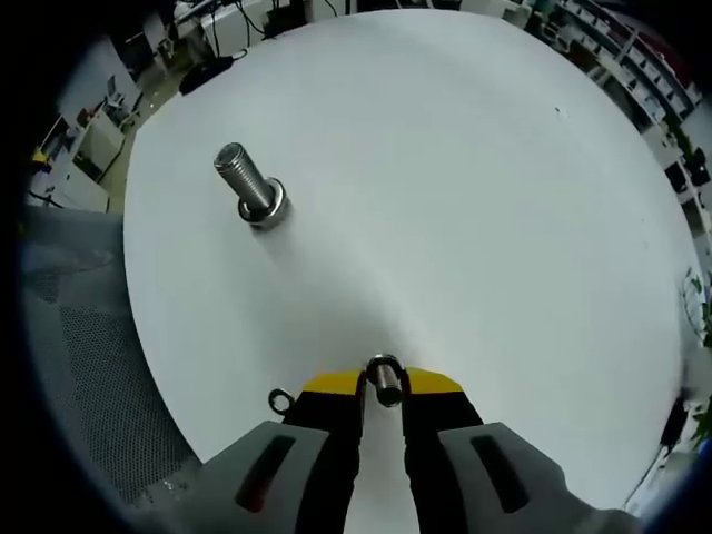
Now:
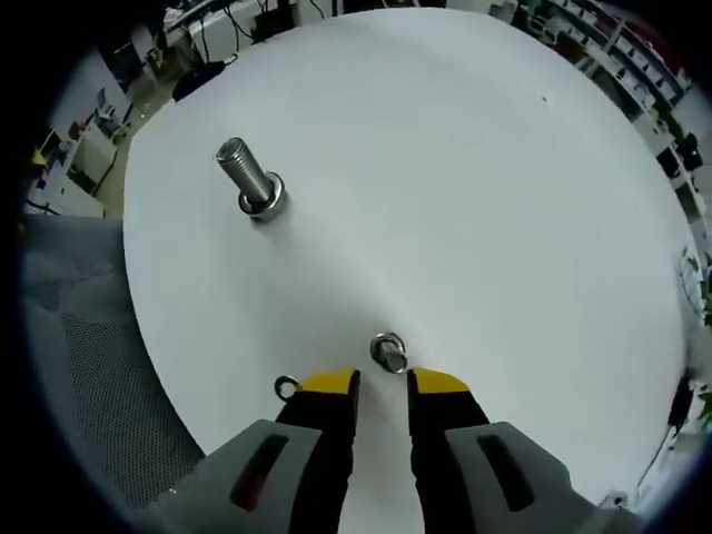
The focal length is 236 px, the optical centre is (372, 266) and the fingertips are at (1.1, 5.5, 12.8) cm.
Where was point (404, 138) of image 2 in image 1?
[412, 144]
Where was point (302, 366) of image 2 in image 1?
[297, 378]
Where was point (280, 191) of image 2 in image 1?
[281, 199]
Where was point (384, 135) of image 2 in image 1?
[392, 140]
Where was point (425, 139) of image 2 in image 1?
[434, 146]
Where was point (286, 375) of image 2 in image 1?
[279, 388]
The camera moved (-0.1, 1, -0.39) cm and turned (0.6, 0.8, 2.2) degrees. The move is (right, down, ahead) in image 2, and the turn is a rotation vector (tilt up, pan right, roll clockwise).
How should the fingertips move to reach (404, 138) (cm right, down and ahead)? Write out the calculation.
Same point in image 1: (412, 144)
Lens distortion: too large to triangulate
Depth by eye ≈ 18.3 cm
Right of the camera ≈ 2.8 cm
Down from the camera ≈ -11.1 cm
From the fingertips = (right, down, depth) - fingertips = (2.8, -11.1, 18.3) - (1.1, 5.5, 12.8) = (1.7, -16.6, 5.5) cm
Would the fingertips close on that exact spot? no
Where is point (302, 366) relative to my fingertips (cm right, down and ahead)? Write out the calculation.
Same point in image 1: (297, 378)
Lens distortion: too large to triangulate
Depth by eye ≈ 13.7 cm
Right of the camera ≈ -4.5 cm
Down from the camera ≈ 6.4 cm
From the fingertips = (right, down, depth) - fingertips = (-4.5, 6.4, 13.7) - (1.1, 5.5, 12.8) = (-5.6, 0.9, 0.9) cm
Would the fingertips close on that exact spot? no
